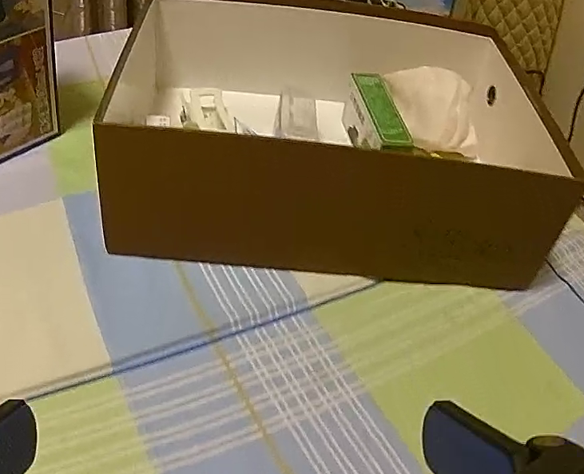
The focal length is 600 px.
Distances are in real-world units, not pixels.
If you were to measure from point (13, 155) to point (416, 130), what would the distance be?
0.376 meters

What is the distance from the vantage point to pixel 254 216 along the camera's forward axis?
15.99 inches

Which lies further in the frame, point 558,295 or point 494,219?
point 558,295

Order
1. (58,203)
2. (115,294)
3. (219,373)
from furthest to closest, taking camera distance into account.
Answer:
(58,203)
(115,294)
(219,373)

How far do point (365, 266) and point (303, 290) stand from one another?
51mm

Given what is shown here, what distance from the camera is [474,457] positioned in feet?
0.360

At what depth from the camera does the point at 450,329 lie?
431mm

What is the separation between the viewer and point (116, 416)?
1.121ft

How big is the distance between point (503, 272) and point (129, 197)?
0.289m

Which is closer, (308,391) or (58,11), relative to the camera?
(308,391)

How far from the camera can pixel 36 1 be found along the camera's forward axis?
418mm

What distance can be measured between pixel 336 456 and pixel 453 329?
0.468ft

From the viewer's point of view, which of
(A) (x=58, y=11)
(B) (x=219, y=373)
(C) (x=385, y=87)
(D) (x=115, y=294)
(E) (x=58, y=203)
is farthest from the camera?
(A) (x=58, y=11)

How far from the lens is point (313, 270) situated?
447 mm

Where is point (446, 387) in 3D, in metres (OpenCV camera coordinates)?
(0.108, 0.102, 0.392)

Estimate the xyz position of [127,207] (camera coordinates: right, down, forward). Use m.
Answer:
(-0.113, -0.021, 0.398)

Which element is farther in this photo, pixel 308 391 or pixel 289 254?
pixel 289 254

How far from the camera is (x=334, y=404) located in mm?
372

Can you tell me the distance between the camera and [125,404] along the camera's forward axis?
0.348 meters

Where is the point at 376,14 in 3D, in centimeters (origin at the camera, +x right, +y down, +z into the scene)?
(8.6, -21.7, 55.1)

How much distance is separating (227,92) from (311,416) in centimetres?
37.1

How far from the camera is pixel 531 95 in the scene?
0.481 meters

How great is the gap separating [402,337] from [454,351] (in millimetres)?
40
